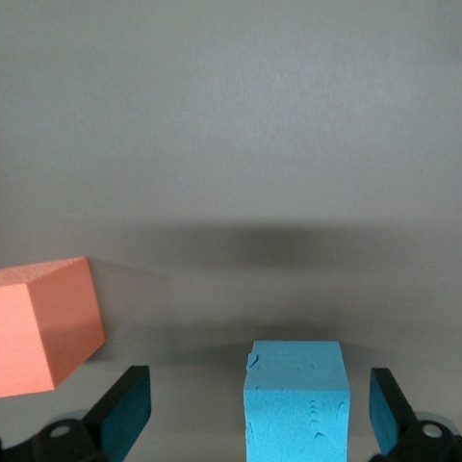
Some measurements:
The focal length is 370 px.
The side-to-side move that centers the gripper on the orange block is 12 cm to the left.
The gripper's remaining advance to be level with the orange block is 4 cm.
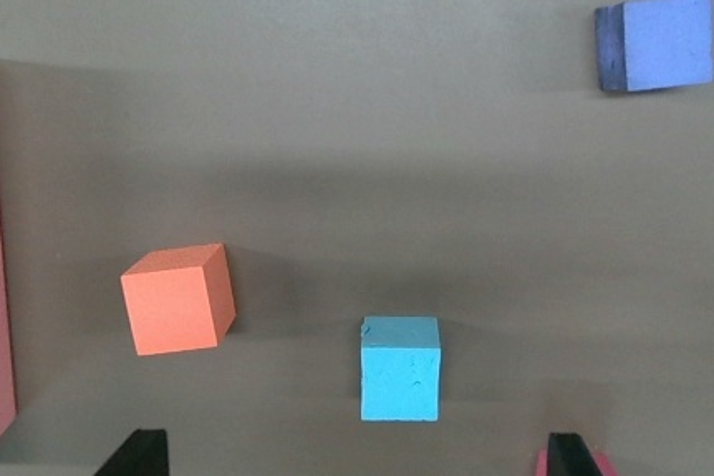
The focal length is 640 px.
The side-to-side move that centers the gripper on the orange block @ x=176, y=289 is 15 cm to the left.
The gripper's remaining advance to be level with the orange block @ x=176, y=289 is 29 cm.
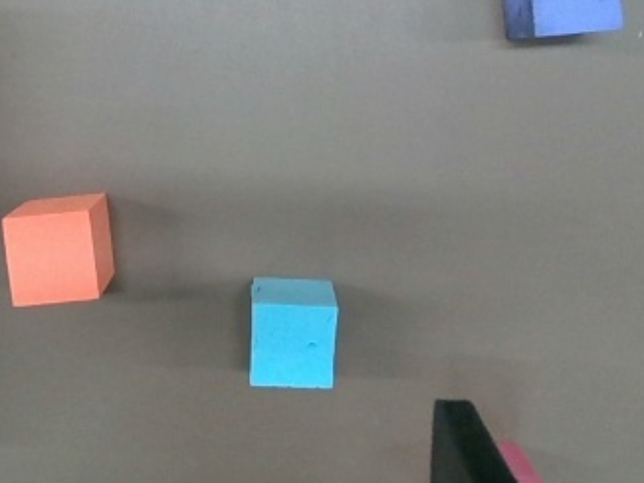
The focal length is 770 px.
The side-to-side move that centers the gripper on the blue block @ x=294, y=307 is 3 cm to the right.
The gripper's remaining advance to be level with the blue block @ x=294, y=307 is 35 cm.
